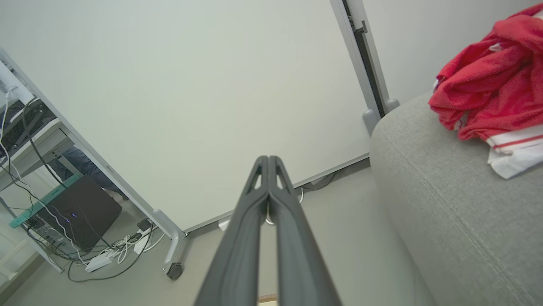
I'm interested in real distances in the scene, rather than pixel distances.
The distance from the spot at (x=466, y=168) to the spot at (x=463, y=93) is 8.9cm.
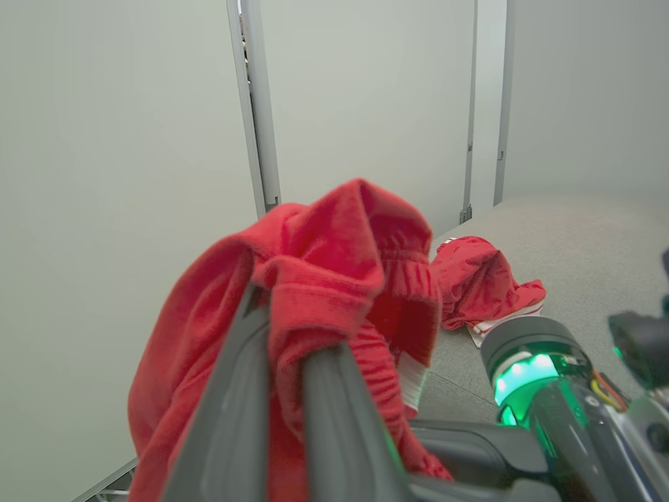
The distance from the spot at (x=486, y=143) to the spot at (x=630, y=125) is 44.4cm.
